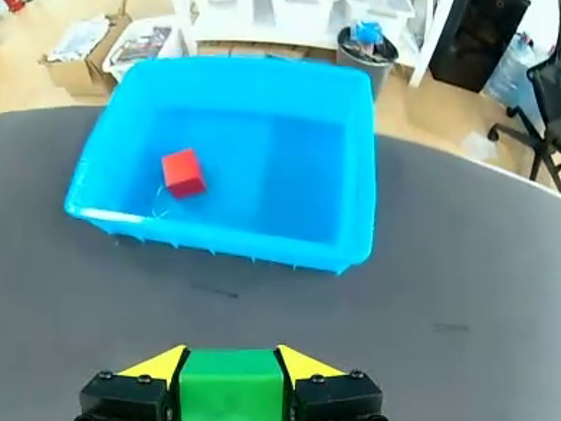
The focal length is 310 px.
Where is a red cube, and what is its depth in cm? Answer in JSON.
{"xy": [180, 170], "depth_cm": 24.8}
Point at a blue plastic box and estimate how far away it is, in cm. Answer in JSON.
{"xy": [297, 216], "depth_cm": 25.7}
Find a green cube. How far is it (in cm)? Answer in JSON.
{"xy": [229, 400], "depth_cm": 8.7}
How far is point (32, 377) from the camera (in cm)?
23.4
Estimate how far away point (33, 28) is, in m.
1.74
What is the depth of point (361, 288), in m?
0.24
